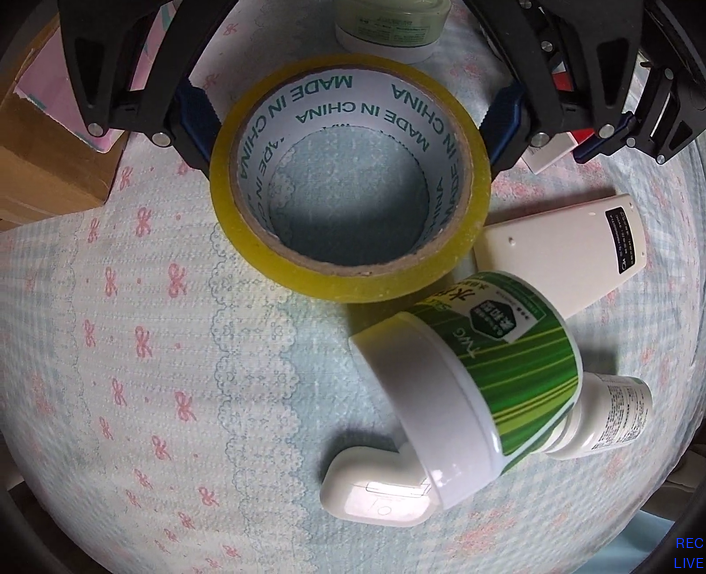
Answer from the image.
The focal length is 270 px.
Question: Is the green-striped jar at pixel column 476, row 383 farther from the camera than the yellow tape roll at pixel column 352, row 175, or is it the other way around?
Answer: The yellow tape roll.

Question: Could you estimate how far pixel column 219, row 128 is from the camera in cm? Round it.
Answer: 9 centimeters.

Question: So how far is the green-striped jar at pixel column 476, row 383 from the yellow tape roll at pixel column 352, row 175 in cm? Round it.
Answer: 10 centimeters.

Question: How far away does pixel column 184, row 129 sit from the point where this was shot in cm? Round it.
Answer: 7 centimeters.

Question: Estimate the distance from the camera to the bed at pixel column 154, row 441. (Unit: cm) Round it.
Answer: 10 centimeters.

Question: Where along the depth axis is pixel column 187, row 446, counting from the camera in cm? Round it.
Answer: 10 centimeters.

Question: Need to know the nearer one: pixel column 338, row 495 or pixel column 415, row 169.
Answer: Pixel column 338, row 495.

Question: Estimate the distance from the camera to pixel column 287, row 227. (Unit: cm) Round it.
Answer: 11 centimeters.

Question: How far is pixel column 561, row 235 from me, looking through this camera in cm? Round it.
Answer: 11 centimeters.

